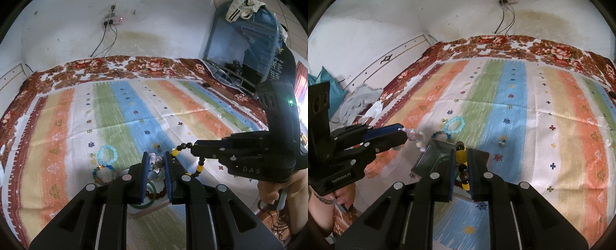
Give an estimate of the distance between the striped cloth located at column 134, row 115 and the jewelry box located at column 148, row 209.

34.1 centimeters

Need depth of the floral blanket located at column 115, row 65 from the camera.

88.4 centimeters

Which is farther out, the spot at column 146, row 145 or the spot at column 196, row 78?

the spot at column 196, row 78

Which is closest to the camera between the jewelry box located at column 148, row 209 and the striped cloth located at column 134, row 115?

the jewelry box

